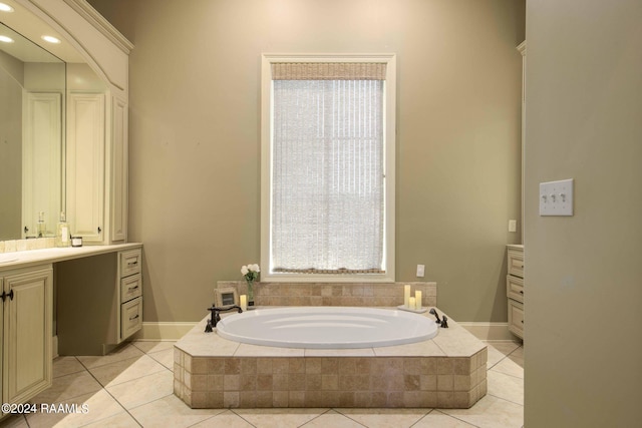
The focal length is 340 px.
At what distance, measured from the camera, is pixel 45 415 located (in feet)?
6.40

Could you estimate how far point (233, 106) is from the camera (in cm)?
312

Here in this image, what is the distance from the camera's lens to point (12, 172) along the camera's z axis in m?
2.35

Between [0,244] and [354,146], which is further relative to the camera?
[354,146]

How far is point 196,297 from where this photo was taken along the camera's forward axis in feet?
10.2

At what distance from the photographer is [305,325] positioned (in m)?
2.79

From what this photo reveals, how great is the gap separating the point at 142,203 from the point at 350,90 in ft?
7.21

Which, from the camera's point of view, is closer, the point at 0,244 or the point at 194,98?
the point at 0,244

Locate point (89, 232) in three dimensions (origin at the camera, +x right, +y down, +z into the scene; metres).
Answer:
(-1.95, 0.15, 2.83)

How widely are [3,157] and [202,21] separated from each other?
1.94 metres

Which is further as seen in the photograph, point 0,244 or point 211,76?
point 211,76

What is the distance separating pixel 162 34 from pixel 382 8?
206 centimetres

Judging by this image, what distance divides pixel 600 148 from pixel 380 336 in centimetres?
215

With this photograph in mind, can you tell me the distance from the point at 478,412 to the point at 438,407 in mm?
226

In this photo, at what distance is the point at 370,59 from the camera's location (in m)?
3.07

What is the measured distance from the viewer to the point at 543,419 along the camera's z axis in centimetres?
118

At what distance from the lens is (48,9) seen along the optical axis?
2273mm

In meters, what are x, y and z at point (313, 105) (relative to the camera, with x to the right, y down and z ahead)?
(-0.07, -1.00, 3.10)

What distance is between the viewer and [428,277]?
10.2 feet

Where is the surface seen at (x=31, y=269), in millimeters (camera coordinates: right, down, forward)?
(-1648, 314, 1913)

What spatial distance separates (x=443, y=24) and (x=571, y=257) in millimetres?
2815
